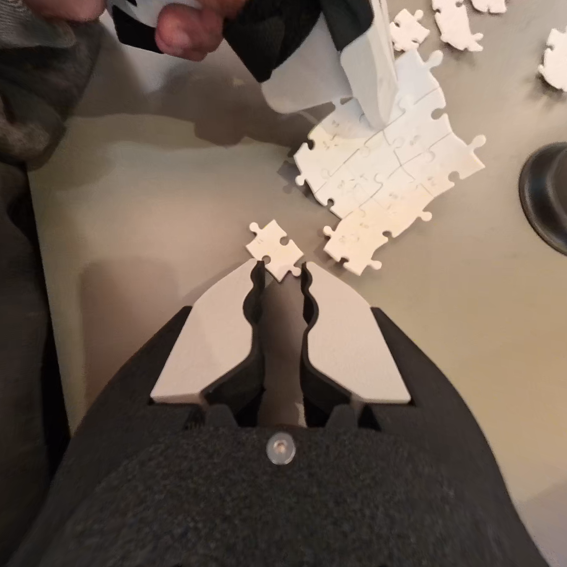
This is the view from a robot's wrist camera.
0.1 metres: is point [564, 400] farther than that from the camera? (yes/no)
yes
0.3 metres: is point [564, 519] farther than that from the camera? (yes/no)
no
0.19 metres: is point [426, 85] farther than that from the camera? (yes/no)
no
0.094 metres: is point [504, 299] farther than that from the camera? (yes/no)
yes
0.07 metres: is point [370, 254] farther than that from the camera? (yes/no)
yes
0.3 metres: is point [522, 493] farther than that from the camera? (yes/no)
no
